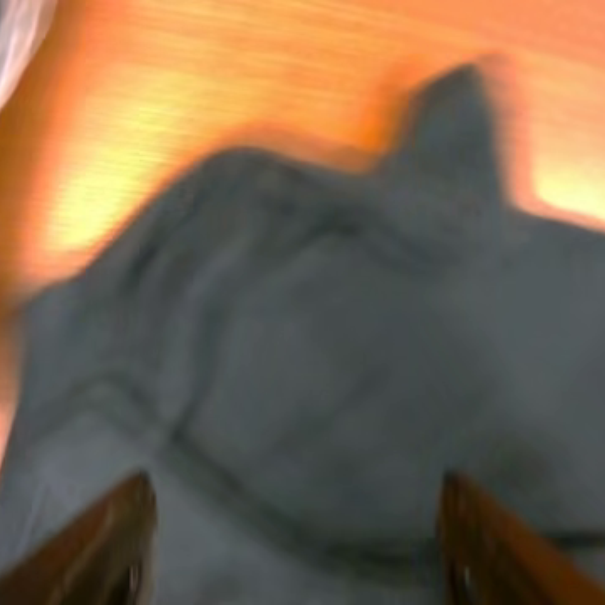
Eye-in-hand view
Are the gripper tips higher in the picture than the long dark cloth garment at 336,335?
no

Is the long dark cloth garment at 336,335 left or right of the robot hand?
right

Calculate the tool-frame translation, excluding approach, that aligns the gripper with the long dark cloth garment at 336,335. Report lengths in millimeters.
right by 17mm, down by 57mm

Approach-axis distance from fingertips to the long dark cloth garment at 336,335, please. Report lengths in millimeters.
approximately 159mm

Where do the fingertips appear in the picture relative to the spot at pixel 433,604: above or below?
above

